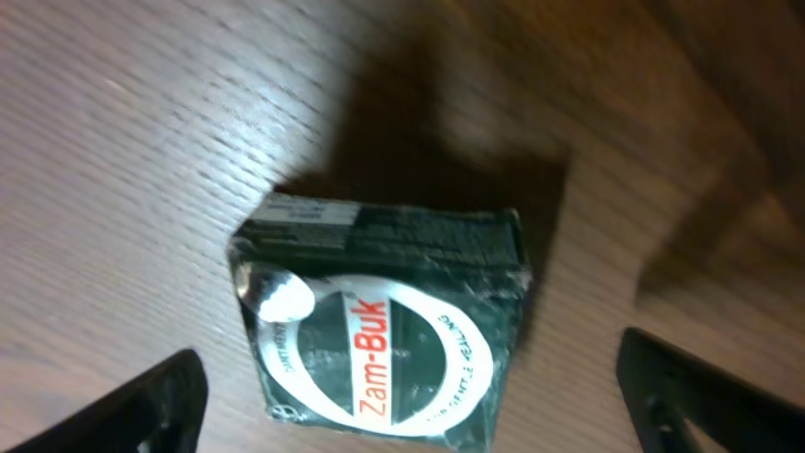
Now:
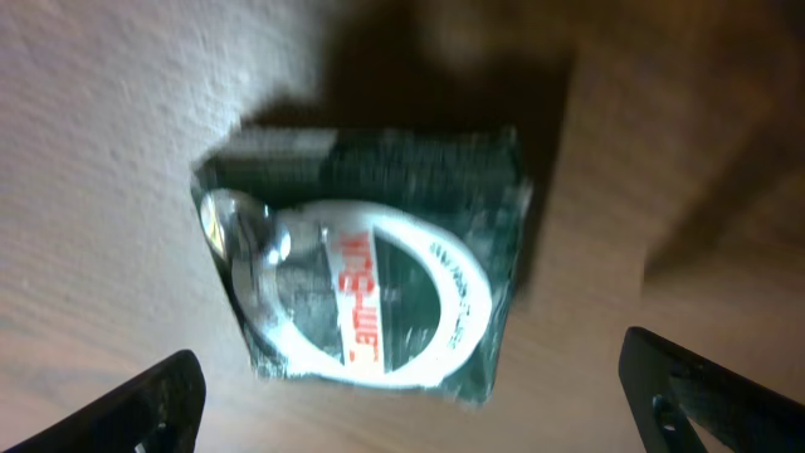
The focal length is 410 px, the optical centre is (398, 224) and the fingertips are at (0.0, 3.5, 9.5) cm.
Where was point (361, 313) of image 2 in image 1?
[372, 370]
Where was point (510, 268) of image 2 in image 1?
[510, 338]
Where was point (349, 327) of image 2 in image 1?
[360, 382]
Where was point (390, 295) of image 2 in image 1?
[401, 355]
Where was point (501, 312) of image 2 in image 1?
[501, 375]
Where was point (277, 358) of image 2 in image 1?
[291, 406]
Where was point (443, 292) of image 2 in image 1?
[449, 356]
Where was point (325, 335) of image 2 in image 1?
[337, 387]
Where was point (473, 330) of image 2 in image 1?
[475, 391]
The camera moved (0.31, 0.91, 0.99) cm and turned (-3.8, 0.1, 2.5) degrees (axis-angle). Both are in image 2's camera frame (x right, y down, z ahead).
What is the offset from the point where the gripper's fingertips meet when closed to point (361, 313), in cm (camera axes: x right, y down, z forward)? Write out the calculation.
In image 1: (372, 370)
Lens distortion: small
Corrected for the turn = (372, 370) rotated by (3.8, -0.1, -2.5) degrees = (378, 341)
Parallax in y = 341 − 313 = 28 px
Pixels from centre = 341 − 224 = 117 px
Depth = (focal length × move down − pixels from centre × move ahead) ÷ parallax = (410 × 0.91 − 117 × 0.99) ÷ 28 = (373.1 − 115.83) ÷ 28 = 257.27 ÷ 28 = 9.2 cm
Right of the camera = (x − centre x) × depth ÷ focal length = (361 − 398) × 9.2 ÷ 410 = -0.8 cm
Down from the camera = (y − centre y) × depth ÷ focal length = (313 − 224) × 9.2 ÷ 410 = 2.0 cm
Offset = (right, down, depth) − fingertips = (-0.8, 2.0, 9.2) − (0.0, 3.5, 9.5) = (-0.8, -1.5, -0.3) cm
Between the fingers? maybe
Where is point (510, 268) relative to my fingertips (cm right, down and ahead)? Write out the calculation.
In image 1: (510, 338)
Lens distortion: small
Corrected for the turn = (510, 338) rotated by (3.8, -0.1, -2.5) degrees = (512, 304)
Parallax in y = 304 − 268 = 36 px
Pixels from centre = 304 − 224 = 80 px
Depth = (focal length × move down − pixels from centre × move ahead) ÷ parallax = (410 × 0.91 − 80 × 0.99) ÷ 36 = (373.1 − 79.2) ÷ 36 = 293.9 ÷ 36 = 8.2 cm
Right of the camera = (x − centre x) × depth ÷ focal length = (510 − 398) × 8.2 ÷ 410 = 2.2 cm
Down from the camera = (y − centre y) × depth ÷ focal length = (268 − 224) × 8.2 ÷ 410 = 0.9 cm
Offset = (right, down, depth) − fingertips = (2.2, 0.9, 8.2) − (0.0, 3.5, 9.5) = (2.2, -2.6, -1.3) cm
Between the fingers? no
